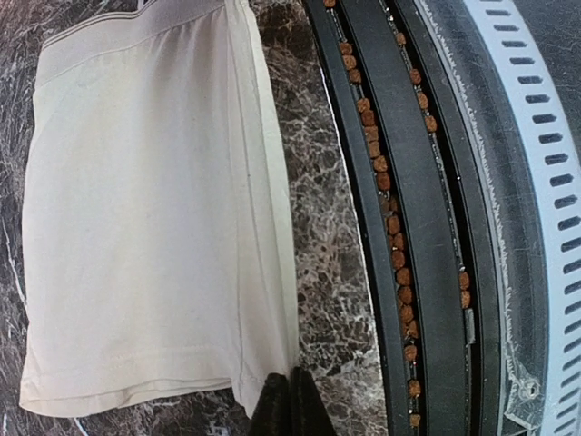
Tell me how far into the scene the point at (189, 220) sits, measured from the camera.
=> approx. 14.1 centimeters
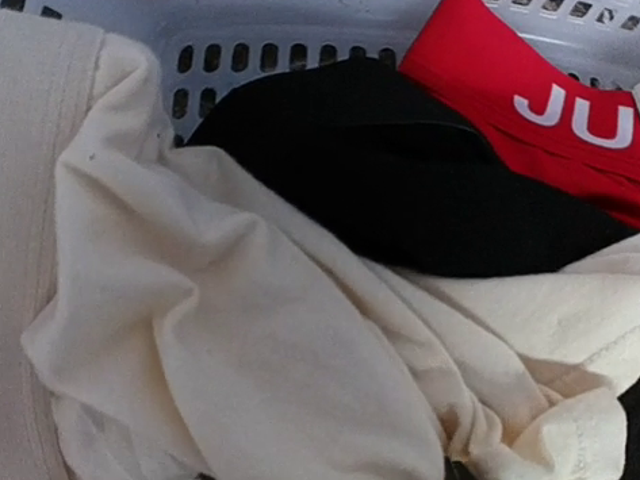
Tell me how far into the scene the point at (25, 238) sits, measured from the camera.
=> approx. 7.4 centimeters
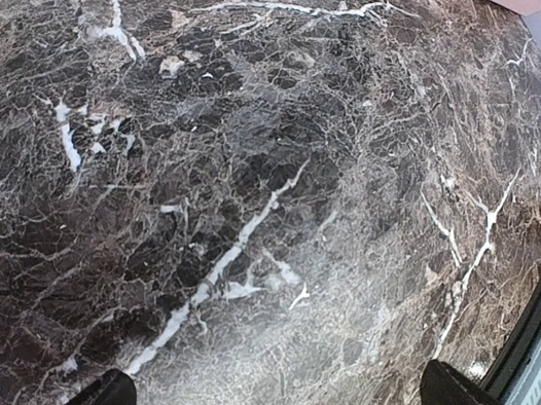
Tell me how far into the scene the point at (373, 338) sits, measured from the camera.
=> approx. 20.7 centimeters
